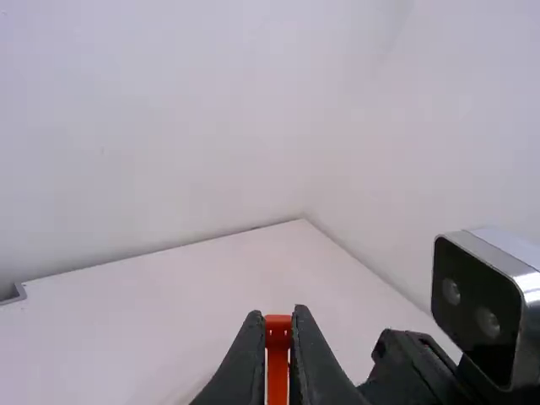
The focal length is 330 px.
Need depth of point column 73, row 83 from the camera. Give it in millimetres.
about 389 millimetres
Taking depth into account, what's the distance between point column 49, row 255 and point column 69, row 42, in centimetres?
about 30.9 centimetres
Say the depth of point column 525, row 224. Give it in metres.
about 0.739 metres
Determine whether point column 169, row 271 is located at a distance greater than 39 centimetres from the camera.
yes
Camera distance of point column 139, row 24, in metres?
about 0.404 metres
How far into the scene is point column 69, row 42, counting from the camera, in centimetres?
about 36.3 centimetres
